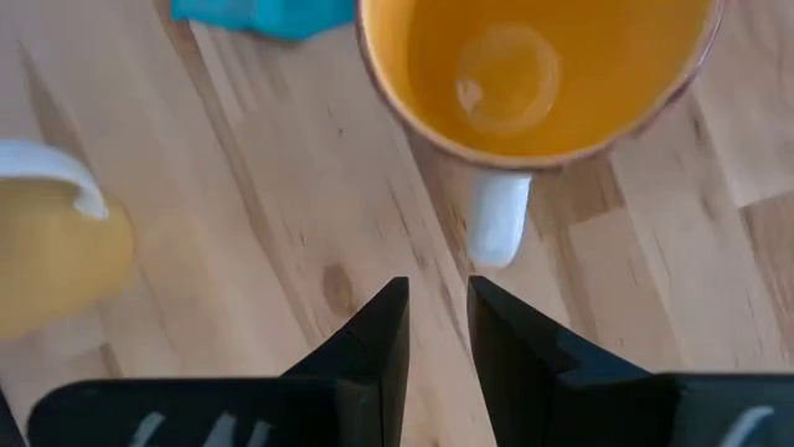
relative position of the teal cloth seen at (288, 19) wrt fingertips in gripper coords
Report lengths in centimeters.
Shift 6.9 cm left, 8.1 cm up and 12.8 cm forward.
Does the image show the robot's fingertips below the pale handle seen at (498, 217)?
Yes.
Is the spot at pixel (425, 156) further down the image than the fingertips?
No.
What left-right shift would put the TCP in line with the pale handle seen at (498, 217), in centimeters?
Best guess: 1.7 cm right.
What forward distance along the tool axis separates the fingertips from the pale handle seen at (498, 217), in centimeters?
Approximately 1.7 cm.
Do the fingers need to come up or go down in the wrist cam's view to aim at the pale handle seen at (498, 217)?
Direction: up.
